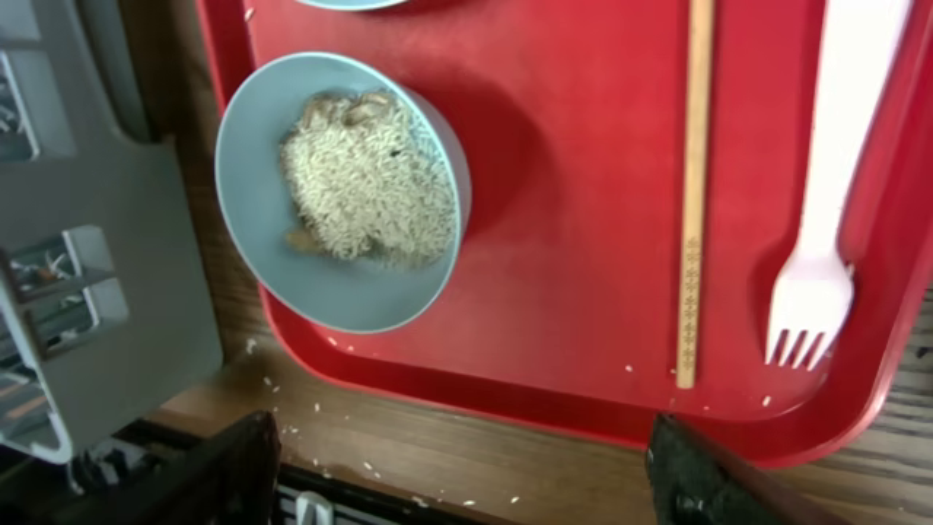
Q: Do you disagree or agree: the gripper isn't to the right of the white plastic fork located at x=863, y=22 in the wrist camera image.
A: agree
Q: Which side of centre would the white plastic fork located at x=863, y=22 appear on in a copy of this photo wrongly mirrored left-to-right once, right or left?
A: left
